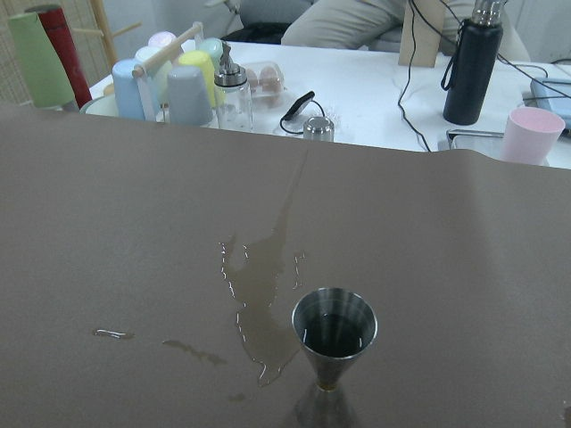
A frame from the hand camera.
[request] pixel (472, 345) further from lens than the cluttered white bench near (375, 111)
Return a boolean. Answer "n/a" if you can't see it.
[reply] false
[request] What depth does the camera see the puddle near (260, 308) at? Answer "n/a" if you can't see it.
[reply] 38.2 centimetres
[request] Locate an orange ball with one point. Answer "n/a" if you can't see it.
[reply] n/a
